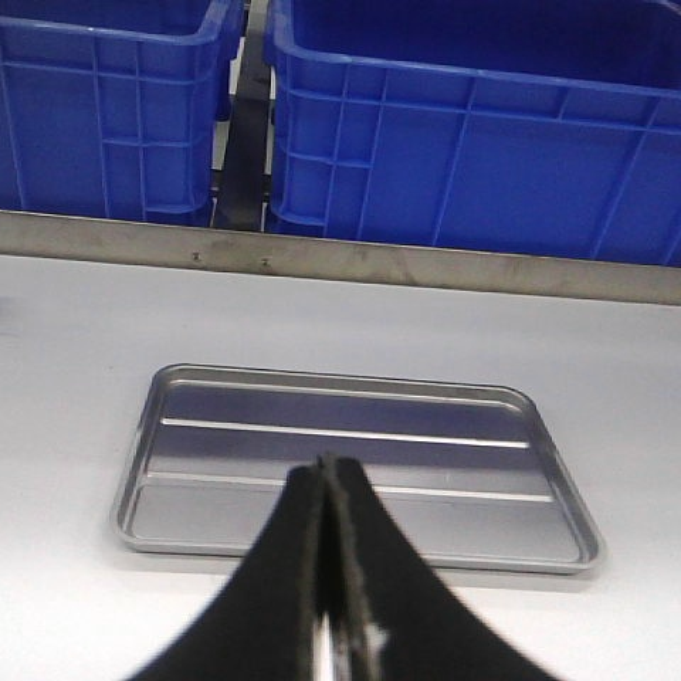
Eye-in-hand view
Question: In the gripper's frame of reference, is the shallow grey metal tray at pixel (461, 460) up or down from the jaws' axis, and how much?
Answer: down 5.6 inches

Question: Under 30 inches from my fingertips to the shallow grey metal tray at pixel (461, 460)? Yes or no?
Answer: yes

